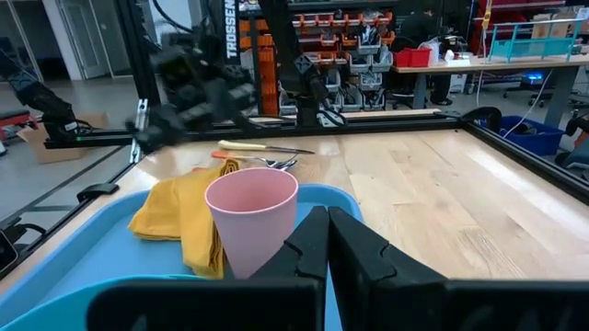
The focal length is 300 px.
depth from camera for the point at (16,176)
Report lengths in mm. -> The point at (16,176) sits about 2384 mm away.
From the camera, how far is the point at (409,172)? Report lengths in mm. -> That's 492 mm.
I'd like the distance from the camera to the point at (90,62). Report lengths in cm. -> It's 460.1 cm away.
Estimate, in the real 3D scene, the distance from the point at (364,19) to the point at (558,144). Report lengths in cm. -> Straight line: 189.2 cm.
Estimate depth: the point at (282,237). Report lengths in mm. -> The camera is 242 mm from the point at (282,237).
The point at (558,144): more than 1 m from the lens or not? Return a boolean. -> true
